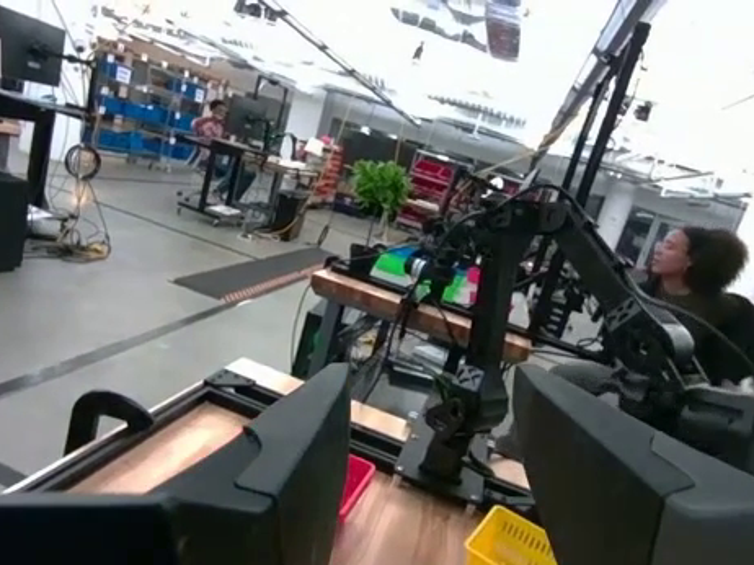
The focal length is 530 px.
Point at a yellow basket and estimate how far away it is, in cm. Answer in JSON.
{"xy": [510, 562], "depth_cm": 63.3}
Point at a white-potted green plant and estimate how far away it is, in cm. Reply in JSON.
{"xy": [382, 182], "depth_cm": 200.4}
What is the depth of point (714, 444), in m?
0.523
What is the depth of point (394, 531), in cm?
64.7
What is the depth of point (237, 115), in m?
5.495
